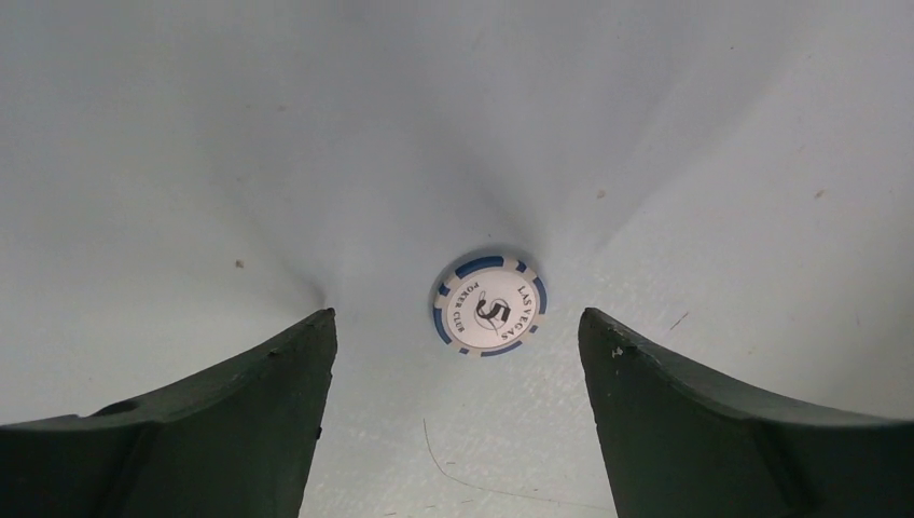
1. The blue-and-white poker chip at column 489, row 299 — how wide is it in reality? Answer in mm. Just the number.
40
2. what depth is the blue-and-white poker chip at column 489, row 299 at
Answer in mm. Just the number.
159
